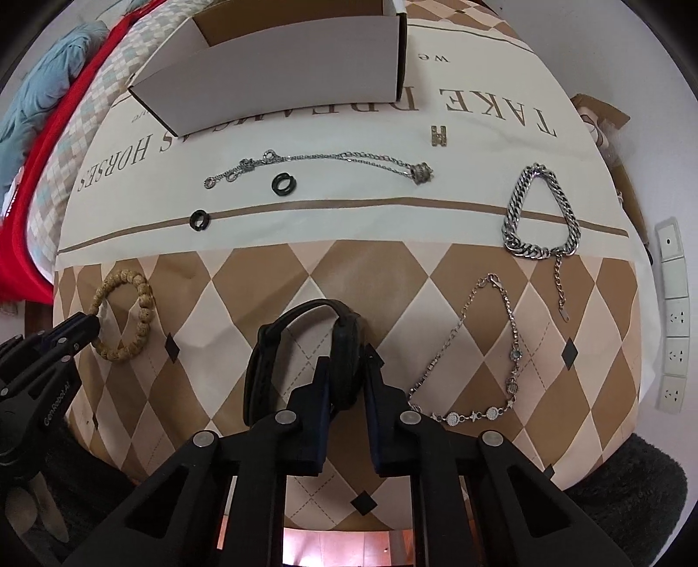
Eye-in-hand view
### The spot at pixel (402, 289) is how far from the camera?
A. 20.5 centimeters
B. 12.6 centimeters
B.

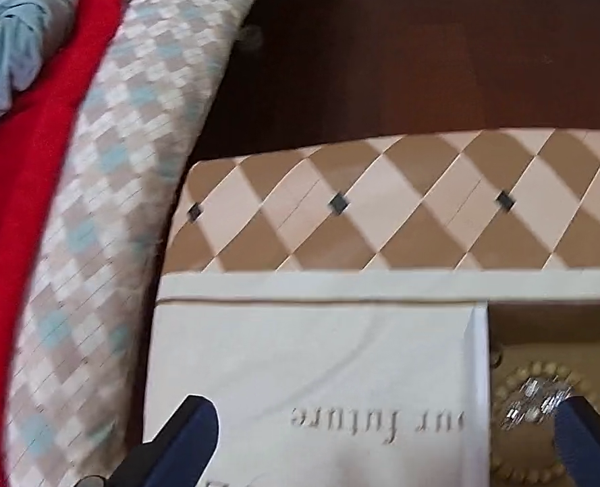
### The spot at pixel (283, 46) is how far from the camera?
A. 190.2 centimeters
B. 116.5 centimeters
B.

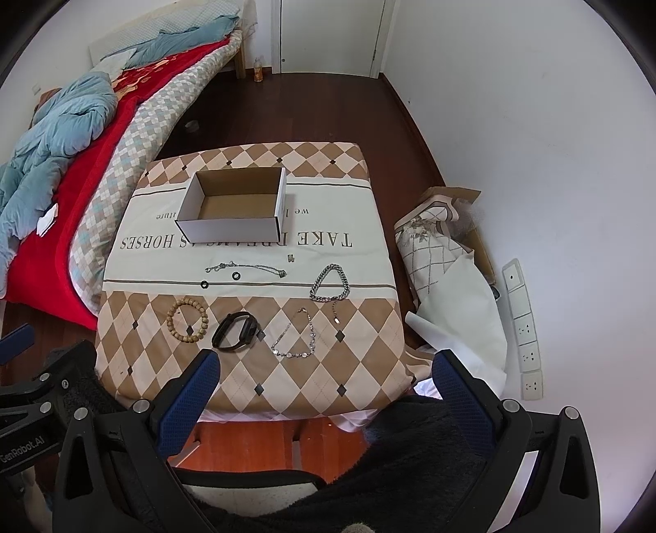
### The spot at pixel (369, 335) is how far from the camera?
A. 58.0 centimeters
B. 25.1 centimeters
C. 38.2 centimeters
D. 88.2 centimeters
C.

